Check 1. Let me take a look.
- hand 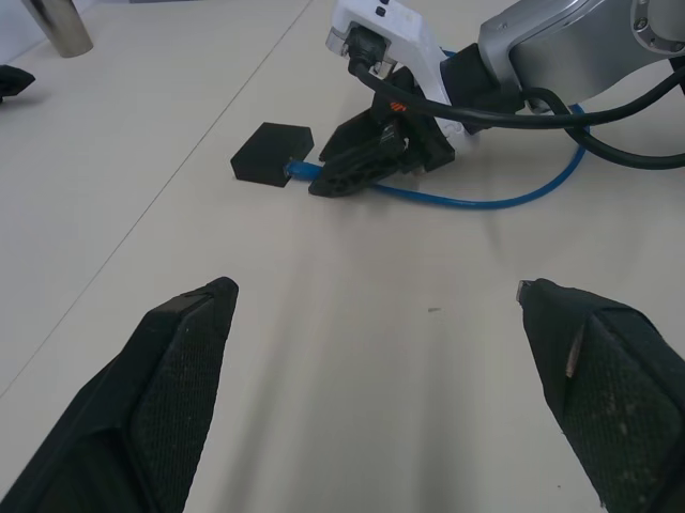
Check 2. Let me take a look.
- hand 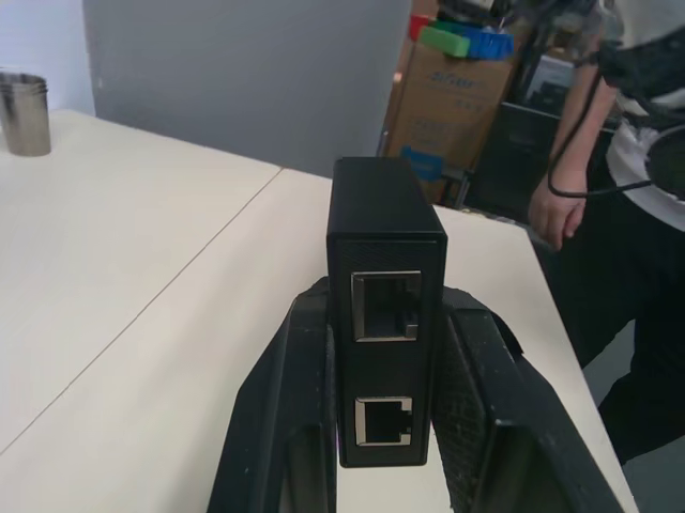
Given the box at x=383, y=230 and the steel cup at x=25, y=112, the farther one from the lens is the steel cup.
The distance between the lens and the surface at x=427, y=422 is 3.2 inches.
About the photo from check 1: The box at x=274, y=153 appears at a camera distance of 12.4 inches.
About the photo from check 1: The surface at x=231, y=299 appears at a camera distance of 3.9 inches.
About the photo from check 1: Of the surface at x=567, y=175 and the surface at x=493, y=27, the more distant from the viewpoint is the surface at x=567, y=175.
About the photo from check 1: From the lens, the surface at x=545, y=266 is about 9.7 inches away.
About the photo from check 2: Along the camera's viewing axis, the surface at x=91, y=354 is 12.1 inches out.
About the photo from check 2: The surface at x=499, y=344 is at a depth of 2.8 inches.
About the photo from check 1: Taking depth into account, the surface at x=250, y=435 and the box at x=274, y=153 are 7.9 inches apart.
